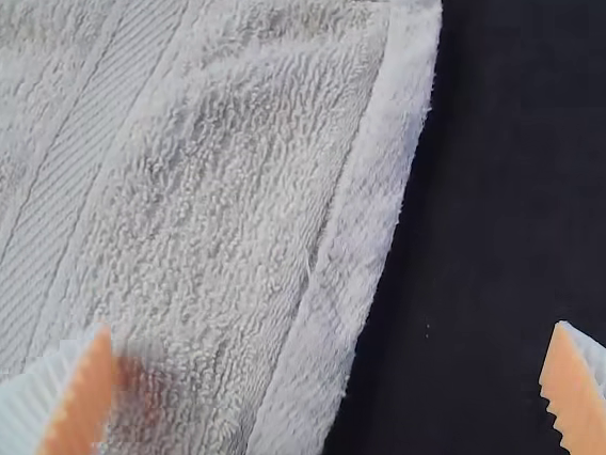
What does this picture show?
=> A pale terry cloth towel lies on a dark surface, with the orange and white fingers of a gripper showing at the bottom corners.
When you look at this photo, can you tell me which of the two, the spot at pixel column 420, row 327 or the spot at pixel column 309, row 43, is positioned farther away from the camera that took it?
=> the spot at pixel column 309, row 43
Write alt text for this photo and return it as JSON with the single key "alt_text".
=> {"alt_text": "Close-up of a pale terry towel with a woven band, lying on a dark surface, with orange and white gripper fingers at the lower corners"}
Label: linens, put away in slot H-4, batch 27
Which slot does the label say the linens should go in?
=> Slot H-4
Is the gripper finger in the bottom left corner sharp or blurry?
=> Somewhat blurry
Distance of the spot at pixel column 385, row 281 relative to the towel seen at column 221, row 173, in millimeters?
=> 44 millimeters
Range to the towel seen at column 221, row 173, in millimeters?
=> 132 millimeters
